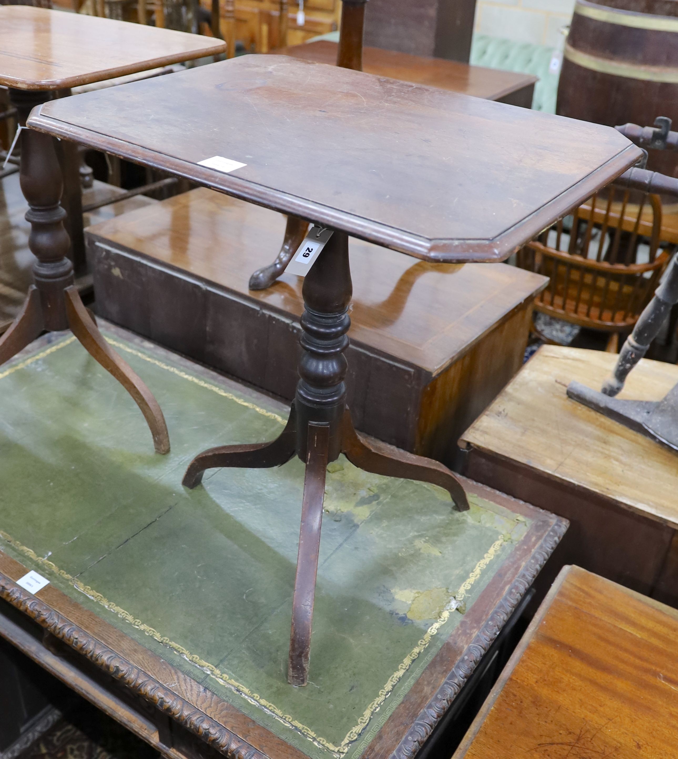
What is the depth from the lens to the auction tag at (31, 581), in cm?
133.7
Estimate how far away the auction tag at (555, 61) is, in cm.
416.0
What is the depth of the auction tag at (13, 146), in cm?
144.0
